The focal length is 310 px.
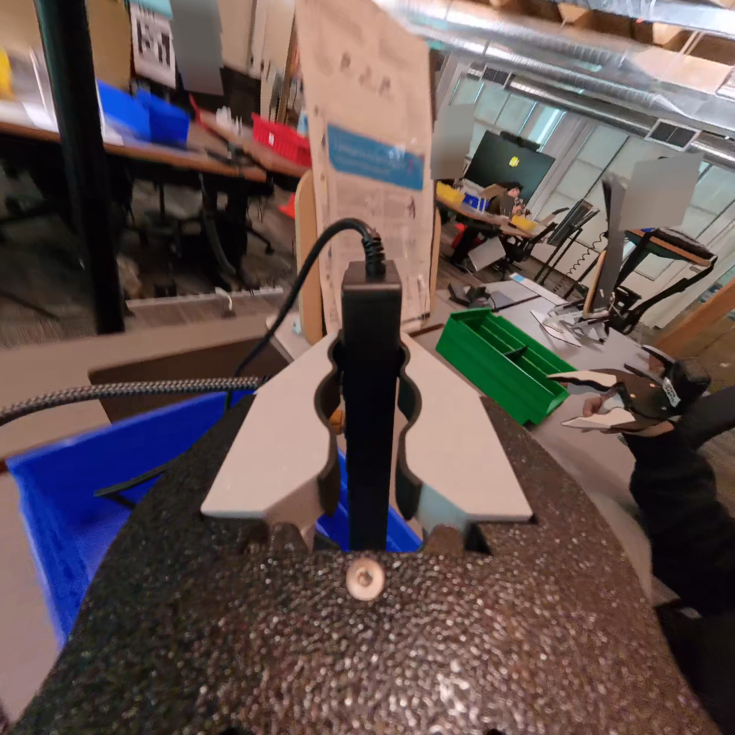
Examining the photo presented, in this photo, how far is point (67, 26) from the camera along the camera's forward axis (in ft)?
1.272

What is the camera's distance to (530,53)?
15.977ft

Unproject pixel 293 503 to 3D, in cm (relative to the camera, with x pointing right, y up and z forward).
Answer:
(-1.6, -2.9, 6.6)

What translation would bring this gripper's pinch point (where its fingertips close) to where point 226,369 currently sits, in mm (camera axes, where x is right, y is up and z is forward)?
(-219, -18, 327)

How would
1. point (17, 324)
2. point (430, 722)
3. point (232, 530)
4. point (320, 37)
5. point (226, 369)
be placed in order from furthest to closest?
point (17, 324) → point (226, 369) → point (320, 37) → point (232, 530) → point (430, 722)

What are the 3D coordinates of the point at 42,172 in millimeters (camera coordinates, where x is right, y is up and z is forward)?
(-1341, 806, 1271)

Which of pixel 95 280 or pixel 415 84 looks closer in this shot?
pixel 415 84

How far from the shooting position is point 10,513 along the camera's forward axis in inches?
10.56

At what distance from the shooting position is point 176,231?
2011 millimetres

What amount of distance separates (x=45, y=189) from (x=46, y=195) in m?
0.033

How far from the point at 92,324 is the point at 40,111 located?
0.758 m

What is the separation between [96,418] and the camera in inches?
13.96

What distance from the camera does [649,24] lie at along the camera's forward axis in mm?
3885

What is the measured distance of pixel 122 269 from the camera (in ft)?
5.158

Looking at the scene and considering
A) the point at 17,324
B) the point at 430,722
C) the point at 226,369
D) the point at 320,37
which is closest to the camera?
the point at 430,722

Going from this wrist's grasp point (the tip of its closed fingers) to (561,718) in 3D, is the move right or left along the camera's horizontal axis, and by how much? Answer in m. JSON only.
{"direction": "right", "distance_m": 0.024}

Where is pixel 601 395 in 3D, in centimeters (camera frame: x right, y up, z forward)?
(41.2, -4.9, 54.4)

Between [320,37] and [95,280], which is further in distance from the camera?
[95,280]

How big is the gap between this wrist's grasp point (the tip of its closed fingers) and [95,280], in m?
0.693

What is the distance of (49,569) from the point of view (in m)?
0.187

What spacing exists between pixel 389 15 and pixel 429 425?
62.1 cm

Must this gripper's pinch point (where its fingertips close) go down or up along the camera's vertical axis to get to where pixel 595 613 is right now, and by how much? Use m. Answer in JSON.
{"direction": "down", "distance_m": 0.054}

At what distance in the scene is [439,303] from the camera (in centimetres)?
103.1

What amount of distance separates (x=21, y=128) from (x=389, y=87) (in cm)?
120.5

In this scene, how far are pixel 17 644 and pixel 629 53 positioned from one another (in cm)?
681.7

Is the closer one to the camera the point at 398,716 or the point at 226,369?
the point at 398,716

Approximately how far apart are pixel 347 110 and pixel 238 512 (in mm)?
491
